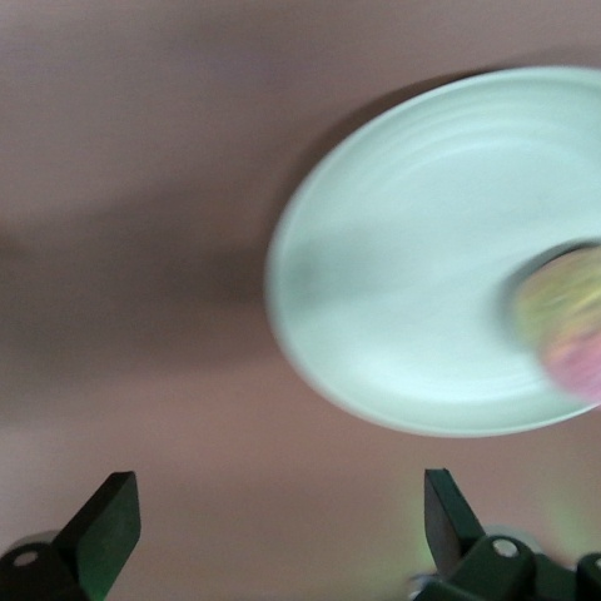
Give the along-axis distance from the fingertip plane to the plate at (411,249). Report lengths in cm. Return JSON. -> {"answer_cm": 9.9}
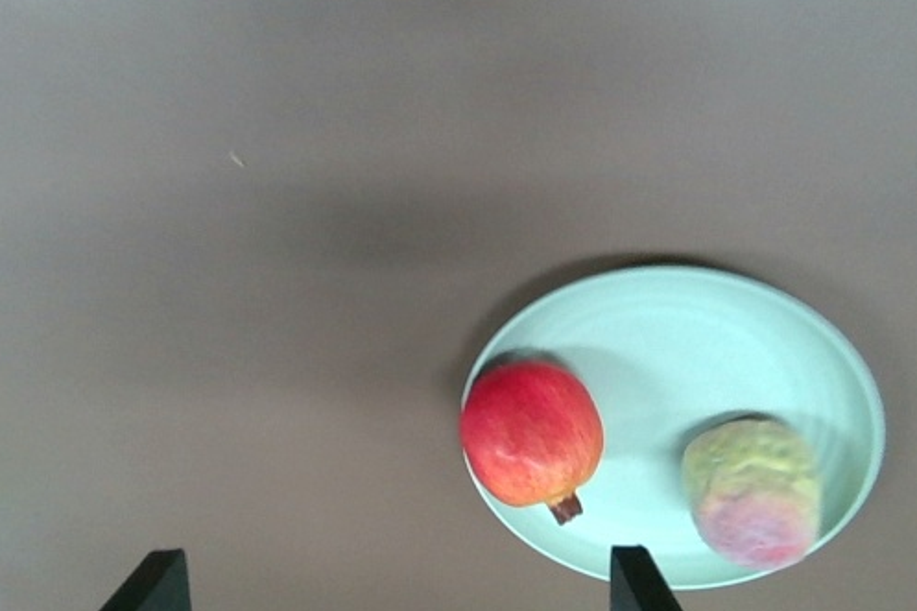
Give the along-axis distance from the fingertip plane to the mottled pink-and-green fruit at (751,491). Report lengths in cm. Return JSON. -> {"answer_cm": 18.3}
